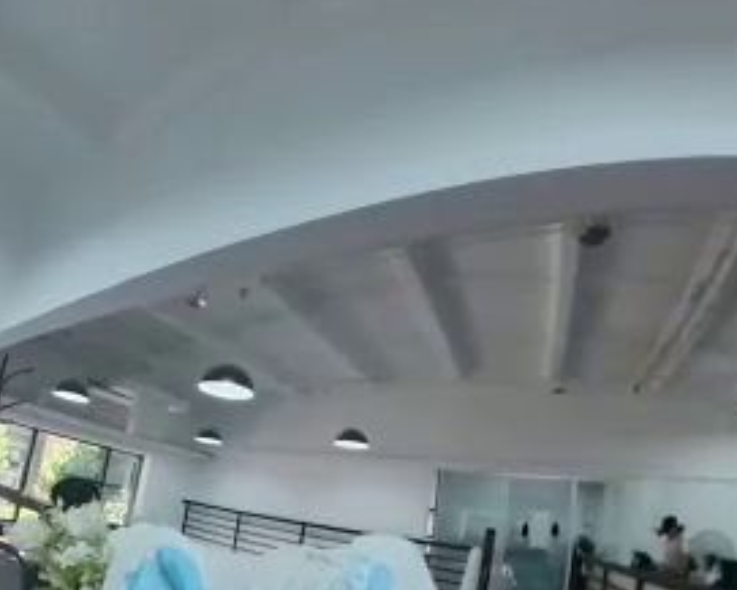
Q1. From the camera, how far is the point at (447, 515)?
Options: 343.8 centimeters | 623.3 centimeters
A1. 623.3 centimeters

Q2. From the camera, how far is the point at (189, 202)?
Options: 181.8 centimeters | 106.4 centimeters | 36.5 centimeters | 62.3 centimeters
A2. 181.8 centimeters

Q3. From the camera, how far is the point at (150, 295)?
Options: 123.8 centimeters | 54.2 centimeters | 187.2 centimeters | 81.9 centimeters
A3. 187.2 centimeters

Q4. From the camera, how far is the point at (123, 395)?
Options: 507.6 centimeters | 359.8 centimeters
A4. 507.6 centimeters

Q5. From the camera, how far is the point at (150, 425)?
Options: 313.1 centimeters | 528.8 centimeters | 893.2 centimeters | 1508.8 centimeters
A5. 528.8 centimeters

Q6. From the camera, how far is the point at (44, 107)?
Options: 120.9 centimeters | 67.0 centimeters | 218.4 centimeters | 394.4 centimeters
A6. 218.4 centimeters

